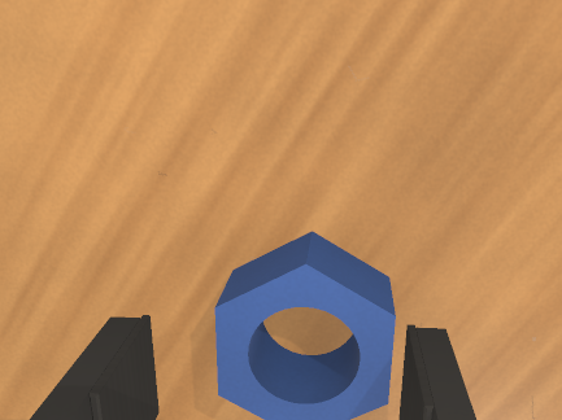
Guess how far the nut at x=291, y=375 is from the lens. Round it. 11 centimetres
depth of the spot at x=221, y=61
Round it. 11 centimetres
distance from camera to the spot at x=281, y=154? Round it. 11 centimetres
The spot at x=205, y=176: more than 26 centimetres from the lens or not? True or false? false
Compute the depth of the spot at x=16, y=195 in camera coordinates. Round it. 12 centimetres
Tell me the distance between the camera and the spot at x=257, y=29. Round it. 10 centimetres
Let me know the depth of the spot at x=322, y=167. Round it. 11 centimetres
